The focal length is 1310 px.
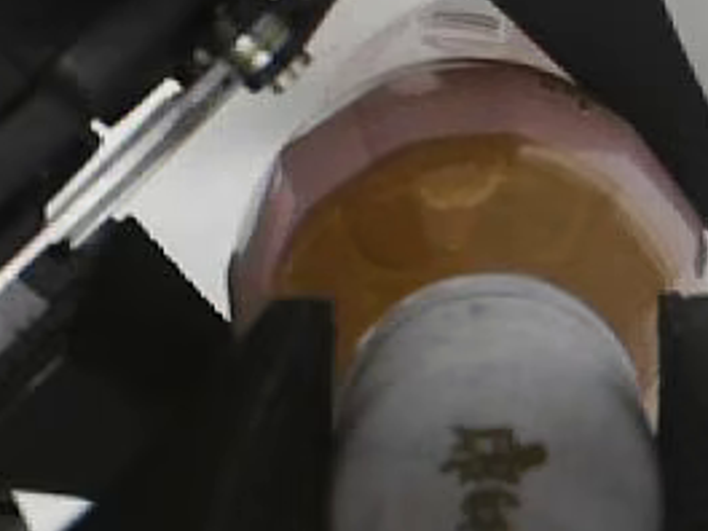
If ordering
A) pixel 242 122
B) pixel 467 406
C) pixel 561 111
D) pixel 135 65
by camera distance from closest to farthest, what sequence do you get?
1. pixel 467 406
2. pixel 135 65
3. pixel 561 111
4. pixel 242 122

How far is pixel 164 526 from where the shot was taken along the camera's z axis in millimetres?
85

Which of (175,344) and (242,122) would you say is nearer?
(175,344)

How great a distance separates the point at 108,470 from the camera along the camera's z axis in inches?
6.35

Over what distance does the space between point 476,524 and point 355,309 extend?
0.135ft

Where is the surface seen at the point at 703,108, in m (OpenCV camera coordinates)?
(0.044, -0.020, 0.162)

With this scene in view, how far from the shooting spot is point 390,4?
0.32 metres

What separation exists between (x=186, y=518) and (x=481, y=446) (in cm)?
3.1

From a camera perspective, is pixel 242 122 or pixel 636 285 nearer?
pixel 636 285

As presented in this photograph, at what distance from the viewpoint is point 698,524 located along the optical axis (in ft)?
0.33

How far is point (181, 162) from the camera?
1.103 ft

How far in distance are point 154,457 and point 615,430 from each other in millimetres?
38

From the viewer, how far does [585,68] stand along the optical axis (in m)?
0.16

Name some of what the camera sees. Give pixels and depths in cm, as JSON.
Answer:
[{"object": "cap", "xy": [494, 473], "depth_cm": 10.9}]

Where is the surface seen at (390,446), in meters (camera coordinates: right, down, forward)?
(0.003, 0.015, 0.109)

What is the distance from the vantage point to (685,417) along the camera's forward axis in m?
0.10

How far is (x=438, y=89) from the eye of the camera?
155 mm
